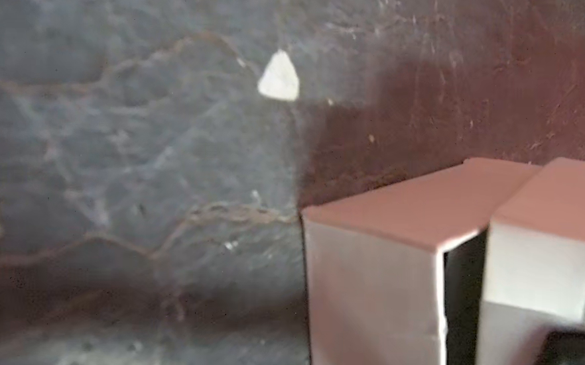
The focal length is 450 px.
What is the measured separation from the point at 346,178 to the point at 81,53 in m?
0.053

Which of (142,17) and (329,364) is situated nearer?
(142,17)

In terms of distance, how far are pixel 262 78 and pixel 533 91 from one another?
0.125 meters

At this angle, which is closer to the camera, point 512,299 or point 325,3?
point 512,299

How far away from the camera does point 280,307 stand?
0.093 m

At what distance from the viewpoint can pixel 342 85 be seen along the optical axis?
3.83 inches

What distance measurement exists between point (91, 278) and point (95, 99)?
23 mm

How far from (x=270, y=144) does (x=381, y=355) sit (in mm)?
43

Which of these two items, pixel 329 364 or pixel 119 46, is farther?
pixel 329 364

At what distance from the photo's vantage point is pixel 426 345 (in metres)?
0.074

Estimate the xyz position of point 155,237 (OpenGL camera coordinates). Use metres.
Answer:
(-0.020, -0.008, -0.076)

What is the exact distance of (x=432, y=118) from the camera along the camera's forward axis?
12.0cm

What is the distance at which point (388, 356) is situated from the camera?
0.082 m

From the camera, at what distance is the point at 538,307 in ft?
0.223

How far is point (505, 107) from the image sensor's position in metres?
0.147

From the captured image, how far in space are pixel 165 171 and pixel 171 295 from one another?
1.9cm

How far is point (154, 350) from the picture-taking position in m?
0.078

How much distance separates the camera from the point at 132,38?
72 millimetres

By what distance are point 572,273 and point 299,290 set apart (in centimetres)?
5.4

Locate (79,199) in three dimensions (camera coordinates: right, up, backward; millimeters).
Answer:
(-27, -3, -70)

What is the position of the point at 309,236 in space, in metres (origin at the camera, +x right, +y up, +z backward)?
(0.004, -0.010, -0.093)
